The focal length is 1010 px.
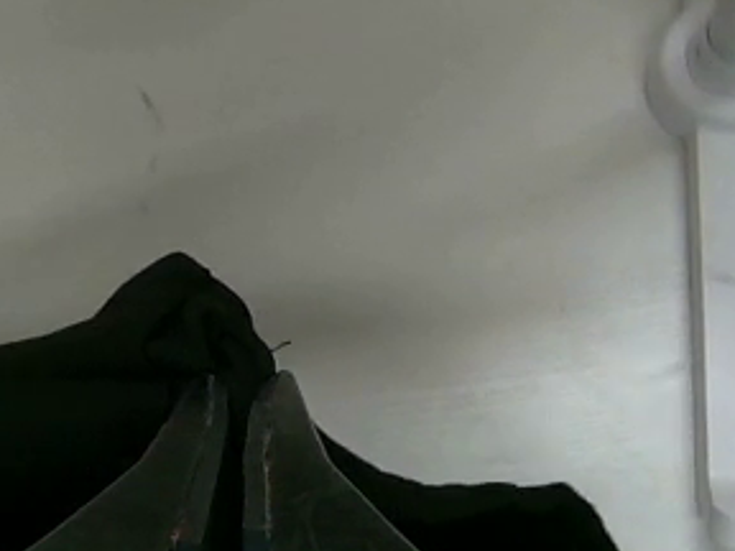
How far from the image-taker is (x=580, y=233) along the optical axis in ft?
1.385

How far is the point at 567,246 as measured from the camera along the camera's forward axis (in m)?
0.421

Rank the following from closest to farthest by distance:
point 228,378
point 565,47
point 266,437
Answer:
point 266,437 < point 228,378 < point 565,47

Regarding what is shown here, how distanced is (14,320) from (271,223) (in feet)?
0.412

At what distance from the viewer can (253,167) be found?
45.0cm

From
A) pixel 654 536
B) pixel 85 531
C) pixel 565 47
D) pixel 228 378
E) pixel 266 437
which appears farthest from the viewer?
pixel 565 47

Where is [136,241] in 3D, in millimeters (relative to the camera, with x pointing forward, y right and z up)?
(449, -104, 16)

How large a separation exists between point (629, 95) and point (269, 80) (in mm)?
158

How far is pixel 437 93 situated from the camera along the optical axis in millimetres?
448

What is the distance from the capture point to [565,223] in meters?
0.424

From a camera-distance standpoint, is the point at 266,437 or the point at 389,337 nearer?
the point at 266,437

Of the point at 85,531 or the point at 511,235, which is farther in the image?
the point at 511,235

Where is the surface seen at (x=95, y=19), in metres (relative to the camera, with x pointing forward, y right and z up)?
(0.486, -0.134, 0.126)

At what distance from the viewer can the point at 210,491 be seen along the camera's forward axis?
0.097 meters

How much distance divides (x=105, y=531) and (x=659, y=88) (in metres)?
0.375

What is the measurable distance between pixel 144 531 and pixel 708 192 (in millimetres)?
352

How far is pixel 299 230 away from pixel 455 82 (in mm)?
95

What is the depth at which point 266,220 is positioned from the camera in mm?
442

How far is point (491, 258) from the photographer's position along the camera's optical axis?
424 millimetres

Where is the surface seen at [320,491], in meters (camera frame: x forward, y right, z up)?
(0.097, -0.005, -0.021)

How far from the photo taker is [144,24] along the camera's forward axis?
18.91 inches

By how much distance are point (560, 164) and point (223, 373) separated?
30.9 cm

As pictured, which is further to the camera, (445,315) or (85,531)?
(445,315)
